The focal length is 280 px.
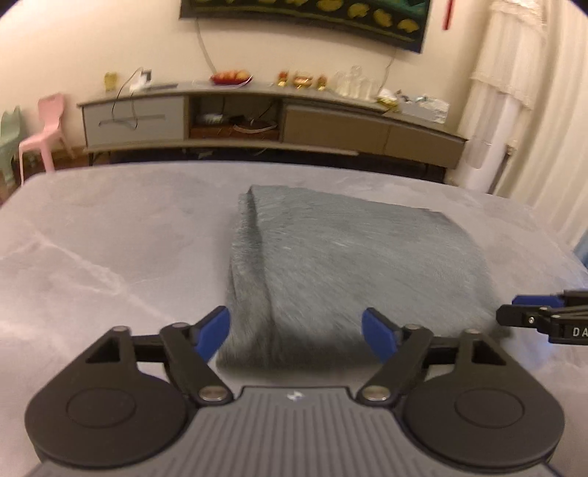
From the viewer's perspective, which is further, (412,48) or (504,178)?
(504,178)

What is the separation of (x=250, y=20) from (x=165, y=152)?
33.95 inches

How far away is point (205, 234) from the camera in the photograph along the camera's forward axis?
0.900ft

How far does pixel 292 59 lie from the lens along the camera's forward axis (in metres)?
1.253

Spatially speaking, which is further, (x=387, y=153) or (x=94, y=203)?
(x=387, y=153)

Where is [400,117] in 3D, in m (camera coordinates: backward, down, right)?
(-1.295, -0.726, 0.570)

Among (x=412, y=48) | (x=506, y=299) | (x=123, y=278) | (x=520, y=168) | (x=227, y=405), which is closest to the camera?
(x=227, y=405)

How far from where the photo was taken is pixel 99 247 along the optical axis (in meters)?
0.237

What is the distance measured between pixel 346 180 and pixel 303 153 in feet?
3.512

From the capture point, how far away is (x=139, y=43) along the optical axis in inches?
39.55

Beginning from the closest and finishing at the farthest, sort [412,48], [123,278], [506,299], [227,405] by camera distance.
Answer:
[227,405] < [123,278] < [506,299] < [412,48]

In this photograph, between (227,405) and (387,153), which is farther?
(387,153)

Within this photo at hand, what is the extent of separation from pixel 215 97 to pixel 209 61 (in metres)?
0.241

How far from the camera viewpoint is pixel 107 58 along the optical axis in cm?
99.7

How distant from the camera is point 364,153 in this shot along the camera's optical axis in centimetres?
136.4

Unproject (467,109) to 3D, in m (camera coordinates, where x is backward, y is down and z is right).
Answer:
(-1.368, -0.931, 1.127)

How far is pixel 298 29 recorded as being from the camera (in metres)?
1.129

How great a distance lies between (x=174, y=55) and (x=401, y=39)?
4.189ft

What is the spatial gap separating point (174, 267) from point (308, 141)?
3.910ft

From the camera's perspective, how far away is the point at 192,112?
1.153 metres

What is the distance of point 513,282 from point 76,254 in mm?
533

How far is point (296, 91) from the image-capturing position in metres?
1.220

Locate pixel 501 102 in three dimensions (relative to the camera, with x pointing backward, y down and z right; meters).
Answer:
(-1.157, -0.925, 1.276)
